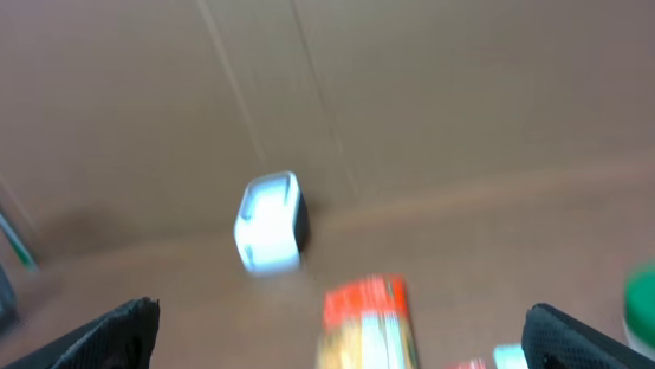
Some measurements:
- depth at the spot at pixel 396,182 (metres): 0.629
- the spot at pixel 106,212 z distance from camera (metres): 0.809
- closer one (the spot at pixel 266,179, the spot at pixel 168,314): spot at pixel 168,314
